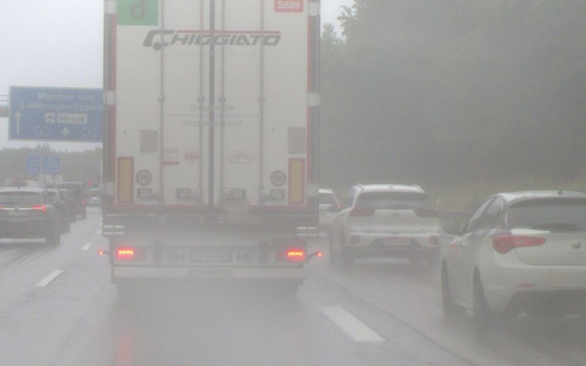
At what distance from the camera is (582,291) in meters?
19.7

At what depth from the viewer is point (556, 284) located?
20.0 meters

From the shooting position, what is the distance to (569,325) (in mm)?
20041

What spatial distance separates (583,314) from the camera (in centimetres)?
1993

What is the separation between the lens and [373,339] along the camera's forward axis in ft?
67.8

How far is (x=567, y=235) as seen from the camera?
20061 millimetres
